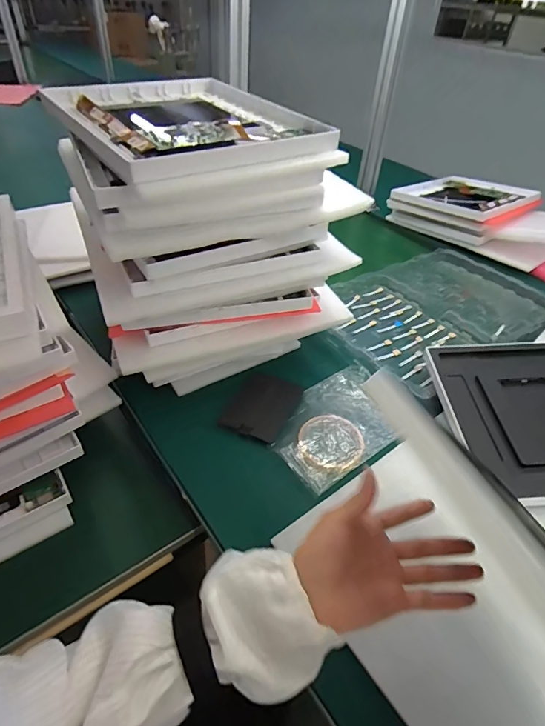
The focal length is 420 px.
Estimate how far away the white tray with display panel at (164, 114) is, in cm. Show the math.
Opposite edges: (40, 93), (338, 142)
Physical span ≈ 37.9 cm
Span in the image = √((338 - 40)² + (142 - 93)²) = 302 px
Depth = focal length × physical span / span in the image = 420 × 37.9 / 302 = 52.7 cm
